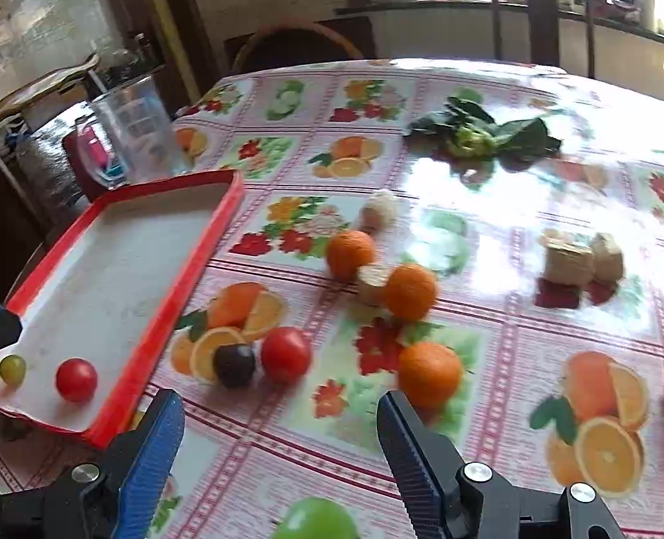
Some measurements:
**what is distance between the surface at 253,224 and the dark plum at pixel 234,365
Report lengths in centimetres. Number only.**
17.4

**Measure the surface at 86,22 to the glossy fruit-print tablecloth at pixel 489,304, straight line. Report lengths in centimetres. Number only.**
177.5

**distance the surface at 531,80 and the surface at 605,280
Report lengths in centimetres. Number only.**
34.8

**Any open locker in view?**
no

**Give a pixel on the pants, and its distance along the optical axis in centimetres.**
not in the image

